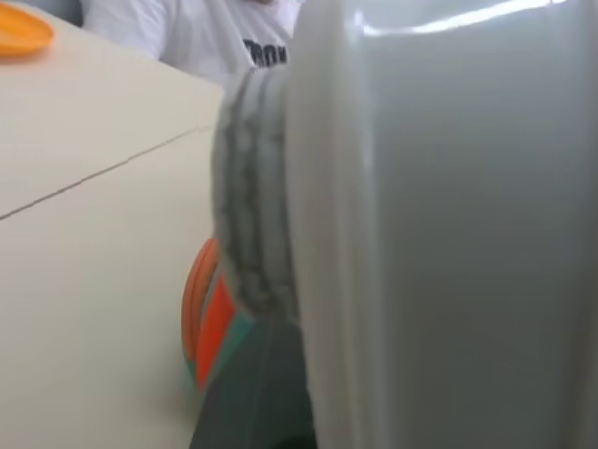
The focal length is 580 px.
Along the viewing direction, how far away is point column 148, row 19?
Approximately 32.1 in
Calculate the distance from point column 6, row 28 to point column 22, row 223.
Approximately 13.6 in
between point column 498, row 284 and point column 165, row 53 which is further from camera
Point column 165, row 53
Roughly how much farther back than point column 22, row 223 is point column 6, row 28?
Approximately 9.8 in
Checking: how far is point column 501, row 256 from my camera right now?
Approximately 2.0 in
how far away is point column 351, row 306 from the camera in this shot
Approximately 2.2 in
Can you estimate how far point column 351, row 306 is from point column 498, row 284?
Approximately 0.5 in
